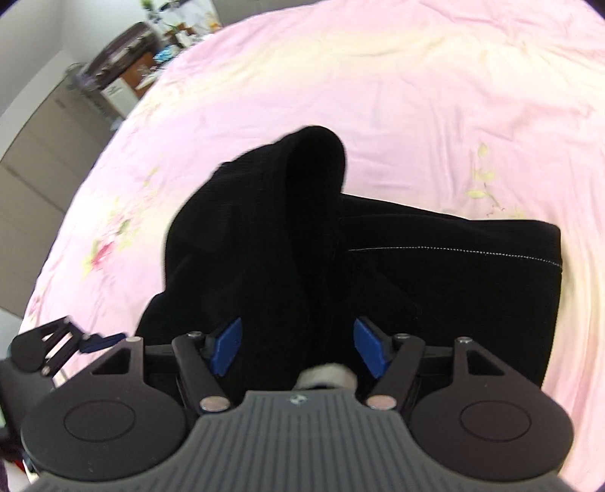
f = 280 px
- How distant is the pants at column 434, row 273 from the point at column 394, row 384? Give it in inches.
= 6.0
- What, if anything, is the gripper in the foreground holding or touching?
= The gripper appears to be touching or holding a piece of black fabric.
- If I'm looking through this camera, how far away is the pants at column 434, row 273? Give it in inches.
= 7.8
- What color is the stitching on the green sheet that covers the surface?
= The sheet is not green; it is mainly pink with pale yellow areas.
- Depth of the point at column 337, row 123 from the viewer? Give it in inches.
= 14.2
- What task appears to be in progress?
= Folding or arranging a garment.
- How far apart are the point at column 79, row 286 and the point at column 203, row 381 in real space, point to point? Give it in inches.
= 22.8
